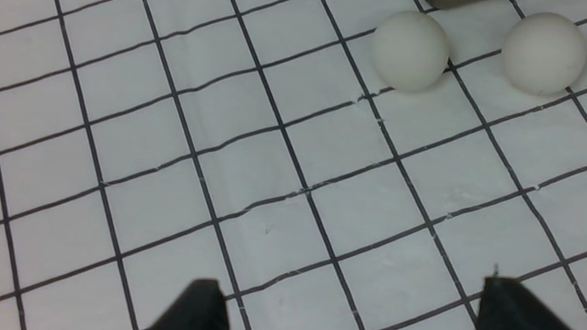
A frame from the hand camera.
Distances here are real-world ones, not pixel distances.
Operator: Between pixel <67, 108> and pixel <175, 266>, what's the distance? Tell me briefly.
Robot: approx 11.4 cm
Operator: what depth is pixel <175, 266> at
Tell me briefly.
Robot: I'd estimate 36.7 cm.
Operator: Depth to pixel <333, 171>, please. Tell me briefly.
Robot: Depth: 38.2 cm.
Operator: Kindly provide the distance between pixel <508, 162> and pixel <333, 171>. Tell me briefly.
Robot: Close to 8.6 cm.
Operator: Give the depth of pixel <508, 162> relative to the camera. Tell me briefly.
Robot: Pixel <508, 162> sits about 37.4 cm away.
Operator: In the actual world, pixel <395, 142> is how far from pixel <288, 69>? Tell me briefly.
Robot: Estimated: 7.4 cm.
Operator: From this vantage point, how far off is pixel <574, 50>? Tell me briefly.
Robot: I'd say 36.7 cm.
